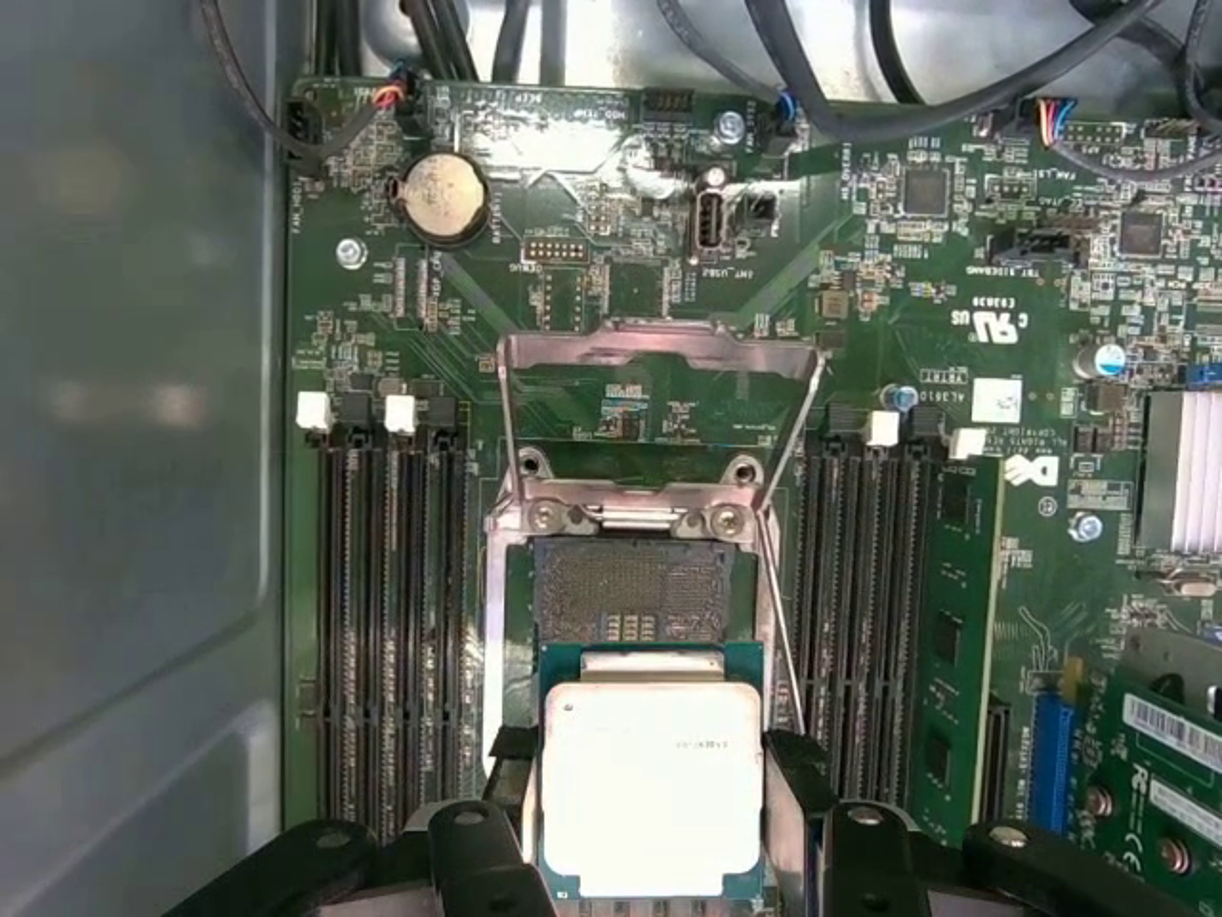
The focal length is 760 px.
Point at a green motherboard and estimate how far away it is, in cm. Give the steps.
Pixel: (604, 287)
Opposite edges: (287, 458), (1143, 466)
Span in the image = √((1143 - 287)² + (466 - 458)²) = 856 px
Real span ≈ 22.7 cm
Depth = focal length · real span / span in the image = 760 · 22.7 / 856 = 20.2 cm
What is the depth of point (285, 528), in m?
0.195
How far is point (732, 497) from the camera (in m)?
0.186
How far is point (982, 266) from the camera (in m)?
0.197
